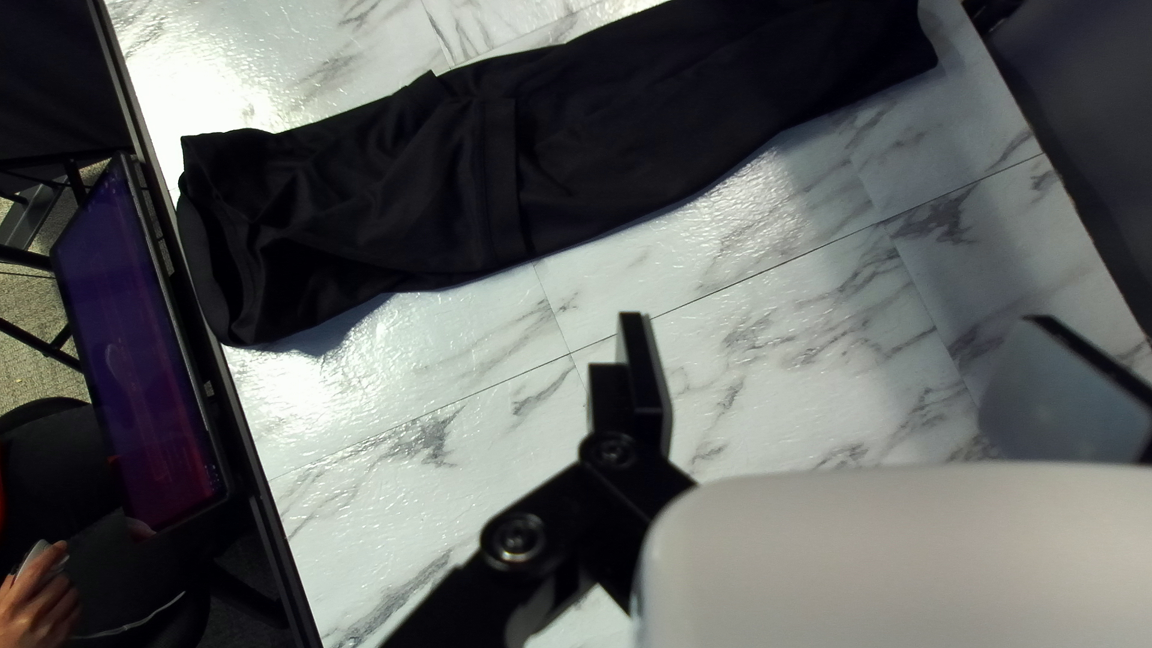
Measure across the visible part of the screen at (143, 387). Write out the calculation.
True size ≈ 35.5 cm
Opposite edges: (89, 195), (181, 520)
Apparent size = √((181 − 89)² + (520 − 195)²) = 338 px
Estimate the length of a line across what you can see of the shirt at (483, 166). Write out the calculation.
True size ≈ 69.4 cm
Opposite edges: (199, 247), (929, 41)
Apparent size = √((929 − 199)² + (247 − 41)²) = 759 px
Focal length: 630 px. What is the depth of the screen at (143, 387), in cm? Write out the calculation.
Distance from the camera = focal length × true size / apparent size = 630 × 35.5 / 338 = 66.2 cm
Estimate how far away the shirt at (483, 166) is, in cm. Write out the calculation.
Distance from the camera = focal length × true size / apparent size = 630 × 69.4 / 759 = 57.6 cm
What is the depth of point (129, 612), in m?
0.842
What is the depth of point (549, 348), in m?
0.582
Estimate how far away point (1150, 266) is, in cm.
53.4
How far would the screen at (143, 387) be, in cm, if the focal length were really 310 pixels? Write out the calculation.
Distance from the camera = focal length × true size / apparent size = 310 × 35.5 / 338 = 32.6 cm
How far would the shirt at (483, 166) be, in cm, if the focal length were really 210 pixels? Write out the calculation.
Distance from the camera = focal length × true size / apparent size = 210 × 69.4 / 759 = 19.2 cm
